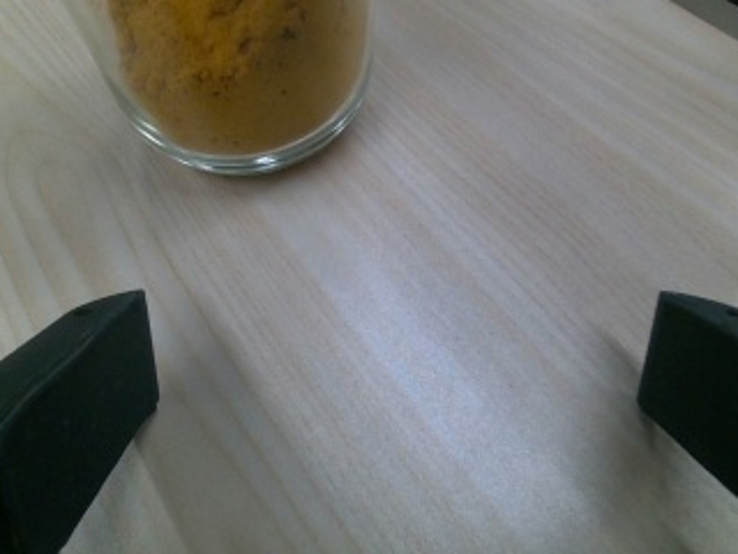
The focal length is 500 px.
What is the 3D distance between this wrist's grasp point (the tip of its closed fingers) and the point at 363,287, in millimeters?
25

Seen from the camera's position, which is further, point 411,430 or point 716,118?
point 716,118

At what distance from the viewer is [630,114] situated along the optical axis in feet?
0.548

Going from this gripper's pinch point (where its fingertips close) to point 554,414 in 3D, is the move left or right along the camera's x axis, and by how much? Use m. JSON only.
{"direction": "right", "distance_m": 0.040}

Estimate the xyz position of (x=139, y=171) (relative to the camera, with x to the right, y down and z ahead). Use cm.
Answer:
(-7.1, -3.3, 15.3)

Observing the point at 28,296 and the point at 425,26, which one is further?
the point at 425,26

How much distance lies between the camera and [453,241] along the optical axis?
5.63 inches

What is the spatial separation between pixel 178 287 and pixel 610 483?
118 mm

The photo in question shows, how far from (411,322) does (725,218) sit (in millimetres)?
98

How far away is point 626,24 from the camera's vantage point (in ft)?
0.608

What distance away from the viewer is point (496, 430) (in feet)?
0.396

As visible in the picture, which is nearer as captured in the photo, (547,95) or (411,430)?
(411,430)

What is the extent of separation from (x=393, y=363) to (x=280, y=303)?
3.4cm

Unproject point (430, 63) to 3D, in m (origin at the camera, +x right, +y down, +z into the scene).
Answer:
(0.021, -0.076, 0.178)

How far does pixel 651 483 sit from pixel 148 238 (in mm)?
144

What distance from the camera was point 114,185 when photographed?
150 mm

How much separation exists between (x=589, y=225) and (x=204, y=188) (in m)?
0.115

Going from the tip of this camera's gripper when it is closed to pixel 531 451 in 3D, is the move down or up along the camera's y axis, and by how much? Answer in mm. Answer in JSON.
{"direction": "down", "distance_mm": 34}

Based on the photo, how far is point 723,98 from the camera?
6.67 inches

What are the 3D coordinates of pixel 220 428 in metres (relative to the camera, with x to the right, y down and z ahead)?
(-0.036, 0.036, 0.119)

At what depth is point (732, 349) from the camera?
80mm

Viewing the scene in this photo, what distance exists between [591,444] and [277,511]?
0.245ft

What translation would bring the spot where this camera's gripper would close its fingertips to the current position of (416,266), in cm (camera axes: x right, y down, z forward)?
(0.8, -0.9, 2.7)

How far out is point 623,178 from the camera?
6.05 inches

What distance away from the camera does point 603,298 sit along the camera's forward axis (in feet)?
0.449
